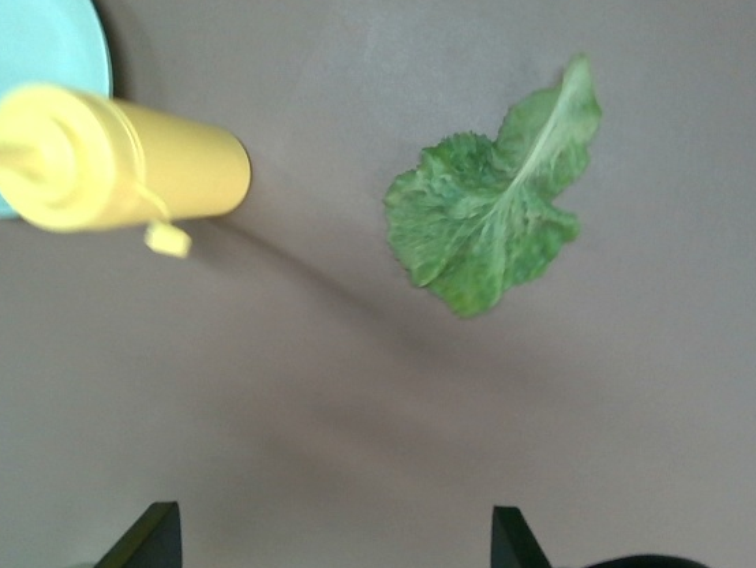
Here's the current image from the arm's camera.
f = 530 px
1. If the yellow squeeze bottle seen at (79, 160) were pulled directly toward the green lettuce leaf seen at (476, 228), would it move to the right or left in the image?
Right.
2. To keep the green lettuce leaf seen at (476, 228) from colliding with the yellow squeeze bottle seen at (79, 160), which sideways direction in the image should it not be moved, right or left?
Left.
